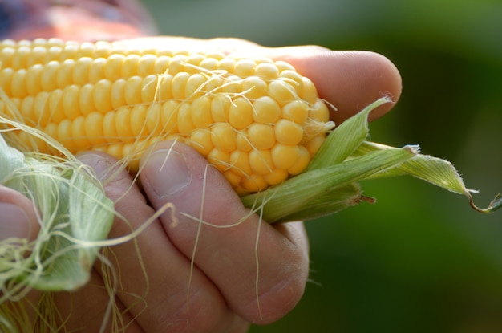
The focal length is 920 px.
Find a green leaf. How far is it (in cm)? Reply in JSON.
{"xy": [321, 186], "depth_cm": 31.2}
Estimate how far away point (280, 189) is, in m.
0.318
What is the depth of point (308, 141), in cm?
32.2
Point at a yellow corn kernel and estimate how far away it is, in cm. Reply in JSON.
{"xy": [95, 128], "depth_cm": 33.6}
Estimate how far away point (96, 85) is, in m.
0.339
